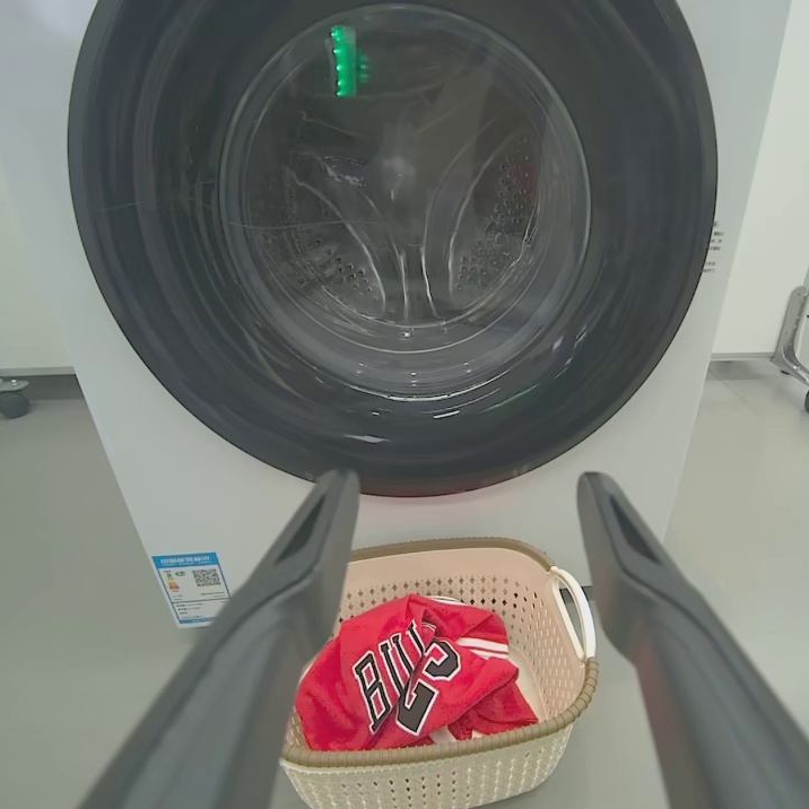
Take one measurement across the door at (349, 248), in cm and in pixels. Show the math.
Physical span ~ 44.2 cm
Opposite edges: (84, 248), (706, 248)
Span in the image = 706 - 84 = 622 px
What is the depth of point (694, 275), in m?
0.424
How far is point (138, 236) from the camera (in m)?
0.386
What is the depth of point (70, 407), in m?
1.100
